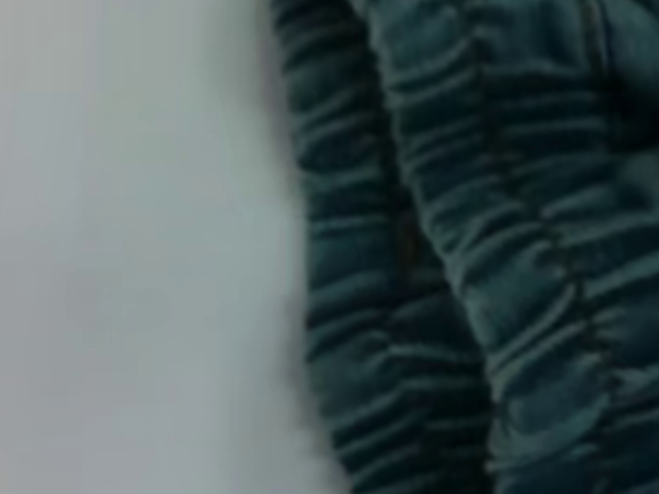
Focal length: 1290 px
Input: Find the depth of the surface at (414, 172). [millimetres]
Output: 243 millimetres
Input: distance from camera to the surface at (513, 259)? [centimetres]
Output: 22.5 centimetres
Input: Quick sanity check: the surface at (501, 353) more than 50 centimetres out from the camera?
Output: no
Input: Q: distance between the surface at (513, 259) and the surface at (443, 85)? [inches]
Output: 1.5 inches
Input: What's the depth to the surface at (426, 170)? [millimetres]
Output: 242 millimetres
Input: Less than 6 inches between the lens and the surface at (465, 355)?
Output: no
